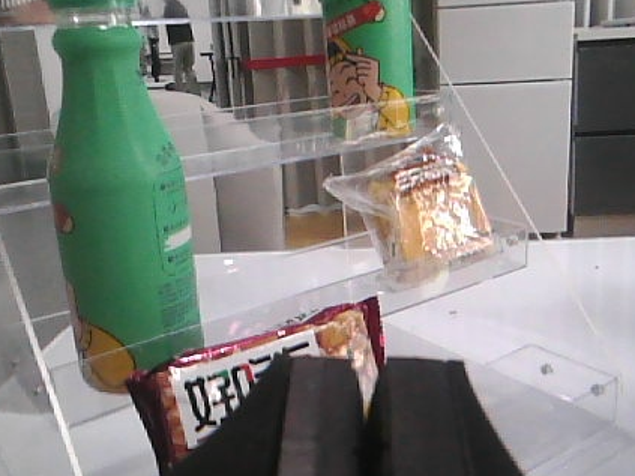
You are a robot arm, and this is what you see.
1. Depth reading at the spot at pixel (511, 334)?
a) 46.3 inches
b) 14.6 inches
c) 26.0 inches
c
2. How far into the scene is the spot at pixel (527, 298), counting from the camera?
a) 29.0 inches
b) 13.4 inches
a
3. Between the spot at pixel (119, 15) and the spot at pixel (604, 343), how far is it?
a) 18.3 inches
b) 10.3 inches
c) 5.8 inches
d) 32.7 inches
a
4. Could you tell me how far apart the spot at pixel (452, 454) and the spot at pixel (368, 194) really are?
a) 16.6 inches
b) 31.6 inches
a
5. Give me the range from the camera to the spot at pixel (368, 194).
a) 19.9 inches
b) 35.6 inches
a
6. distance from camera to the spot at pixel (452, 454)?
a) 2.4 inches
b) 3.4 inches
c) 1.2 inches
d) 1.7 inches
b
7. How far is the spot at pixel (604, 343) from me, looking through this camera?
a) 14.6 inches
b) 24.1 inches
b
